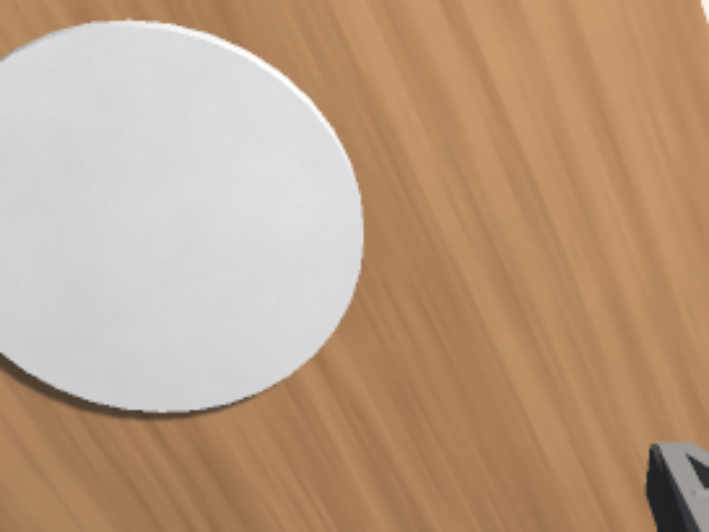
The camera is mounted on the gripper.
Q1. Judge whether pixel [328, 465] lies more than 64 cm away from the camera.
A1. No.

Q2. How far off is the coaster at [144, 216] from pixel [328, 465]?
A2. Around 8.7 cm.

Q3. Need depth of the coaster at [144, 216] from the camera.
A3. Around 28.3 cm.

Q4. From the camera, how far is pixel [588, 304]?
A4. Around 29.7 cm.

